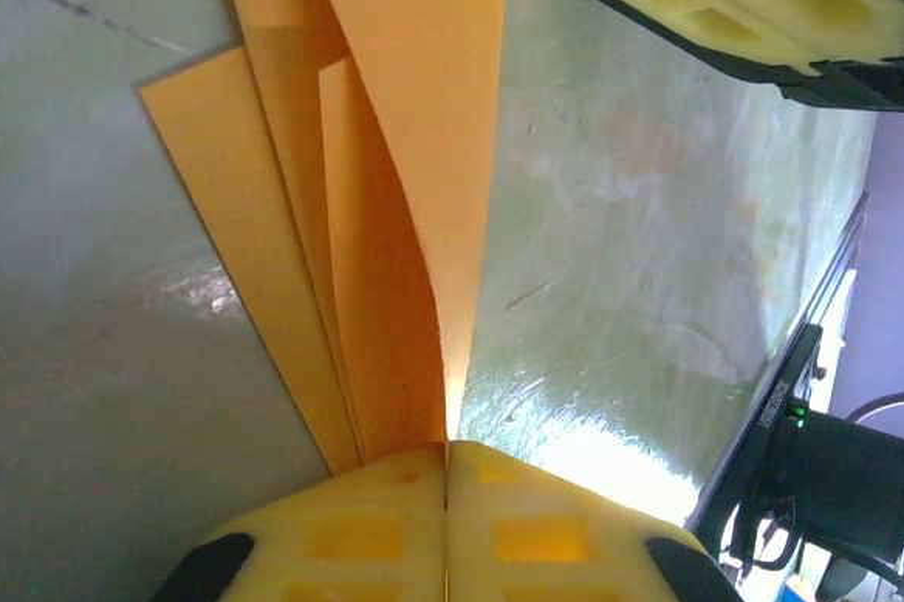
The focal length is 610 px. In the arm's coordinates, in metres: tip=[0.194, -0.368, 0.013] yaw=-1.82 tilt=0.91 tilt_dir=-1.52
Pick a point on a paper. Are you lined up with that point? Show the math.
Paper: at (386, 186)
Going straight down, the gripper lands at: (441, 434)
Offset right in the image ≈ -0.011 m
Offset up in the image ≈ 0.040 m
Image right, in the arm's axes = (cos(yaw), sin(yaw)) = (cos(-1.82), sin(-1.82)) = (-0.247, -0.969)
Image up, in the arm's axes = (-sin(yaw), cos(yaw)) = (0.969, -0.247)
Move = offset right * image right + offset up * image up = -0.011 * (-0.247, -0.969) + 0.040 * (0.969, -0.247) = (0.041, 0.001) m
Target = tip + move = (0.194, -0.368) + (0.041, 0.001) = (0.235, -0.367) m
Length of the move = sqrt(0.041^2 + 0.001^2) = 0.041 m
Lined up (within 0.02 m)? 0.041 >= 0.02, so no
